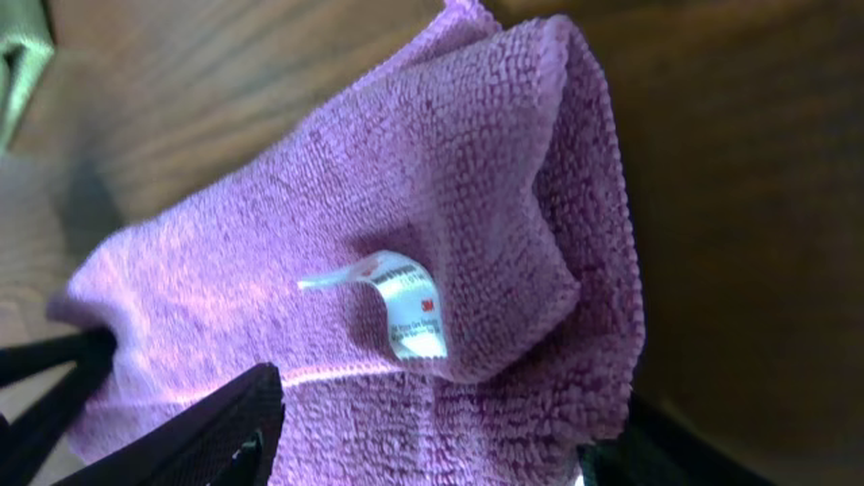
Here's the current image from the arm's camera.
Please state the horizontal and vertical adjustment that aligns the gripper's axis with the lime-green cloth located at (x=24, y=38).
To line the gripper up with the lime-green cloth located at (x=24, y=38) in its own frame, it should move 23.7 centimetres left and 7.3 centimetres up.
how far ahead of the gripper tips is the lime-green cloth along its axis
20.7 centimetres more.
